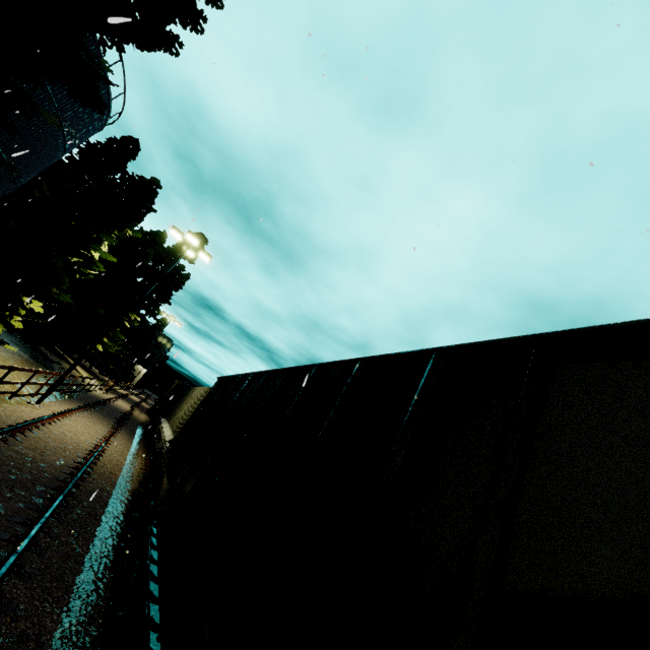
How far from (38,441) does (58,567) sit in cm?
609

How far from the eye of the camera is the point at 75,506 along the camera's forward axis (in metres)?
7.20

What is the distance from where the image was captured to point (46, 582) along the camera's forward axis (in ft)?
15.3

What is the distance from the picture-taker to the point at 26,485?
267 inches

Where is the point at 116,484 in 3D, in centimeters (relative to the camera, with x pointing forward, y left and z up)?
(1033, 663, -508)

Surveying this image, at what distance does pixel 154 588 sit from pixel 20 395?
11.5 m

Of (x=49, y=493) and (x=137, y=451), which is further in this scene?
(x=137, y=451)

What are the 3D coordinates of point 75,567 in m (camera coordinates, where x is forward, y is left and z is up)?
(5.45, 4.18, -4.06)

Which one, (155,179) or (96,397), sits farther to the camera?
(96,397)

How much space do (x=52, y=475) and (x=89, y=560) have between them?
3.23 meters

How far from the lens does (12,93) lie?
7.47m

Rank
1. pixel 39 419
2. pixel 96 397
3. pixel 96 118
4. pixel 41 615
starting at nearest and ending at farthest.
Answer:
pixel 41 615, pixel 39 419, pixel 96 118, pixel 96 397

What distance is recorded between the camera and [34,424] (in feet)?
34.2

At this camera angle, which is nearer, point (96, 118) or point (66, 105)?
point (66, 105)

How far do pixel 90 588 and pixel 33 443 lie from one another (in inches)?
239

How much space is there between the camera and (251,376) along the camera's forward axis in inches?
303

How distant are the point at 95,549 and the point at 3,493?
6.52 feet

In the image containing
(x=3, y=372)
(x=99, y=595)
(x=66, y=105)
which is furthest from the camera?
(x=66, y=105)

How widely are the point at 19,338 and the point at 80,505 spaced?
18787mm

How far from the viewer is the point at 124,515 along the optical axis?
836 centimetres

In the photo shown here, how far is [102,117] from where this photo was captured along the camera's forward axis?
1814cm

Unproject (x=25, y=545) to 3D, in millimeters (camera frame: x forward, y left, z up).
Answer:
(4691, 4318, -3189)

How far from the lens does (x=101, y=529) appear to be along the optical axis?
7117mm
